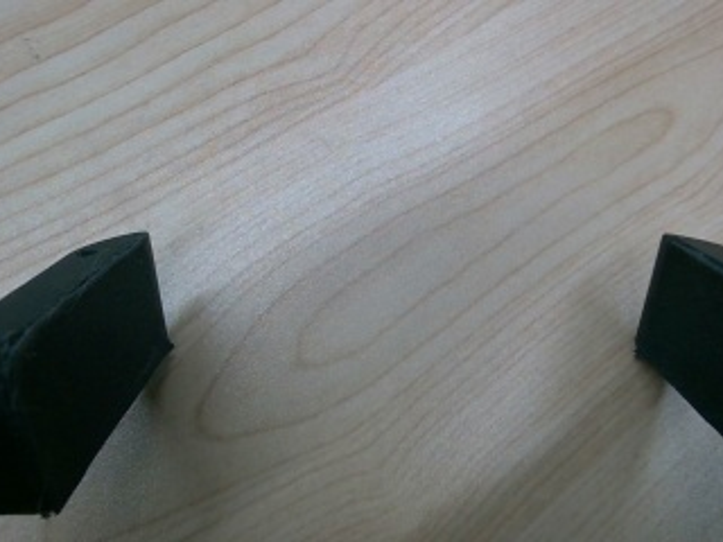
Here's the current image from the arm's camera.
The point at (204, 373) — depth, in millimeters? Use a full sentence.
The camera depth at the point at (204, 373) is 98mm.
The point at (319, 23) — depth, in millimeters? Use a full sentence.
The camera depth at the point at (319, 23) is 131mm.
The point at (647, 143) — depth, in millimeters? Use a full sentence.
The camera depth at the point at (647, 143) is 117mm.
The point at (450, 346) — depth, in millimeters? Use a full sentence.
The camera depth at the point at (450, 346) is 100mm.
The point at (141, 479) — depth, in millimeters? Use a full sentence.
The camera depth at the point at (141, 479) is 91mm.
The point at (676, 513) — depth, in millimeters? Use a full sentence.
The camera depth at the point at (676, 513) is 88mm.
How far are the point at (450, 346) and the point at (647, 143) from each other, in millimeters? Use a full sentence.
The real-world distance between the point at (450, 346) and the point at (647, 143) is approximately 71mm.
